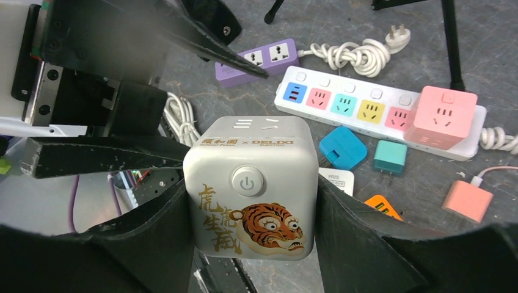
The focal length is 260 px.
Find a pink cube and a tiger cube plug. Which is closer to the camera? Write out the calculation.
Pink cube: pixel (443, 110), depth ≈ 32.3 cm
Tiger cube plug: pixel (250, 162), depth ≈ 10.5 cm
Compare the depths: 10.5 < 32.3
Closer: tiger cube plug
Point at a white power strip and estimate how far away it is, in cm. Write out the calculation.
Pixel: (342, 94)
Endpoints: (374, 137), (384, 86)
Size in the image = sqrt((384 - 374)^2 + (137 - 86)^2) = 52 px
Physical size ≈ 8.2 cm
Depth = focal length * physical size / size in the image = 260 * 8.2 / 52 = 41.0 cm
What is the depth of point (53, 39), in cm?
13.1
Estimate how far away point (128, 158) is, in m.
0.166
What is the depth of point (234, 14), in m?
0.577
